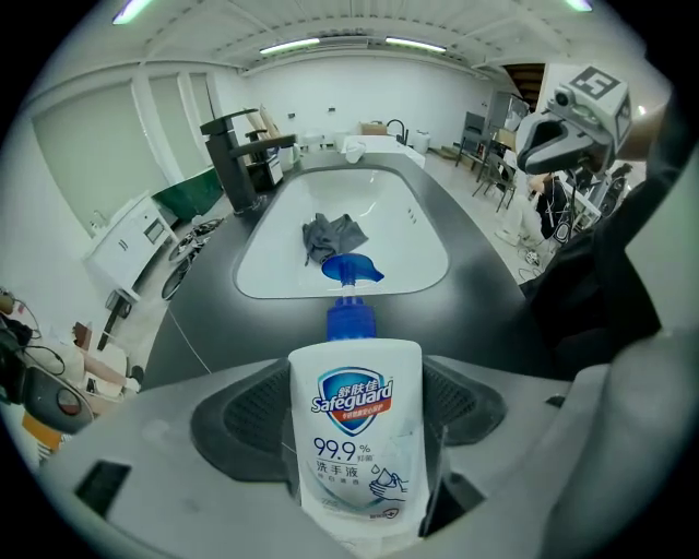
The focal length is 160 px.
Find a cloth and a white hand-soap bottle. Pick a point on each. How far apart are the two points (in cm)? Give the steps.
Cloth: pixel (326, 239), depth ≈ 39.4 cm
White hand-soap bottle: pixel (357, 383), depth ≈ 6.4 cm
Offset across the image ≈ 15.8 cm
Depth offset = 39.4 - 6.4 = 33.0 cm
Distance = sqrt(offset across the image^2 + depth offset^2) = sqrt(15.8^2 + 33.0^2) = 36.6 cm
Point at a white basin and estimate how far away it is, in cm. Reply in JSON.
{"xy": [404, 247], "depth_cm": 31.7}
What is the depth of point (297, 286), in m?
0.325
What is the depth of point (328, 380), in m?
0.066
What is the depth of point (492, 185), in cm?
226.7
